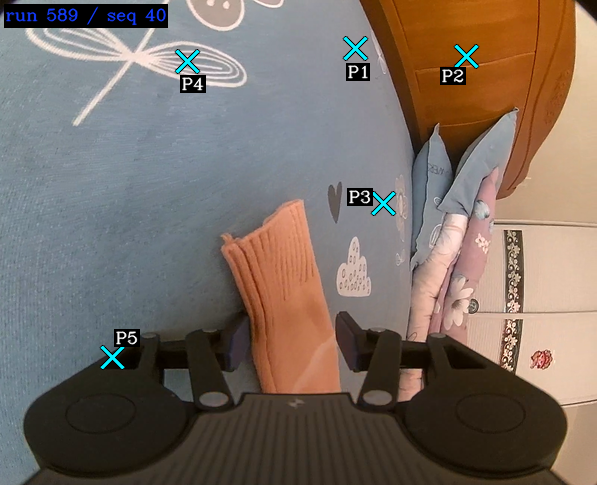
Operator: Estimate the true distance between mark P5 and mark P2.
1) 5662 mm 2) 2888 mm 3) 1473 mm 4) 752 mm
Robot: 4
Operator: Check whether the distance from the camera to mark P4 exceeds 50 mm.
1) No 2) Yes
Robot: 2
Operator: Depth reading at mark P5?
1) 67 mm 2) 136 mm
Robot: 1
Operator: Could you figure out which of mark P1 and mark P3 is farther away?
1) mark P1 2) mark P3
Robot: 2
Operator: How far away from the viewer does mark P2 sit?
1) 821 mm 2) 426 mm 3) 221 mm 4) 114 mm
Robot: 2
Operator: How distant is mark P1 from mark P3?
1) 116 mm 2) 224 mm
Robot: 2
